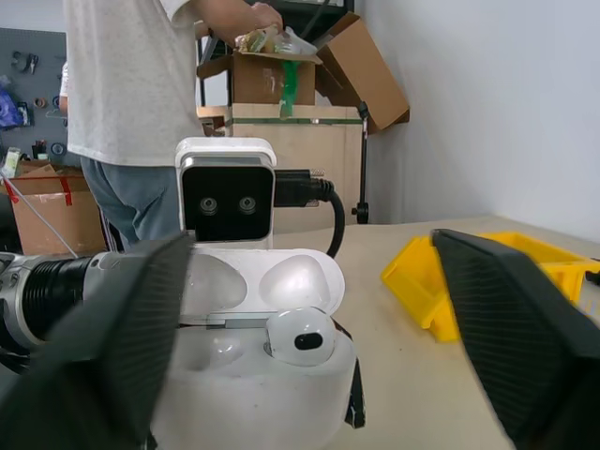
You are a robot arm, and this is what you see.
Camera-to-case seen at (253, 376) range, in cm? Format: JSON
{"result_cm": 9.6}
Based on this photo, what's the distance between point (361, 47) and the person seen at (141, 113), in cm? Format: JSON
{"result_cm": 63.3}
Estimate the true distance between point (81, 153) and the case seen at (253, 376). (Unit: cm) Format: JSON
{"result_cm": 97.3}
